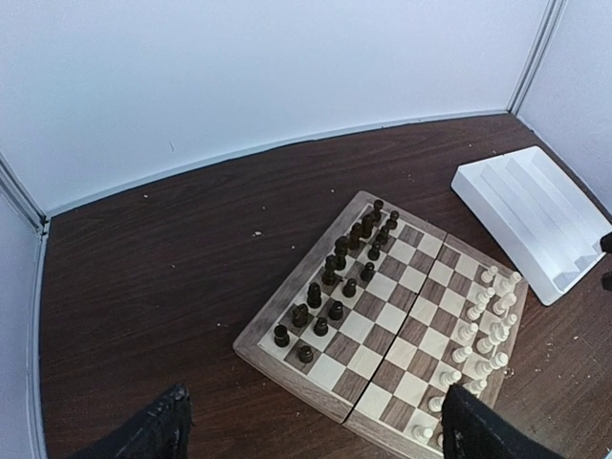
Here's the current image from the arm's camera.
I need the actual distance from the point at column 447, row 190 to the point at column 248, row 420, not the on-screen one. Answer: Roughly 46.1 centimeters
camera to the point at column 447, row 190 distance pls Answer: Roughly 51.9 centimeters
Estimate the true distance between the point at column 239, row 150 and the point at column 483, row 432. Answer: Roughly 57.5 centimeters
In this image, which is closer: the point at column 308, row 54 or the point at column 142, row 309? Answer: The point at column 142, row 309
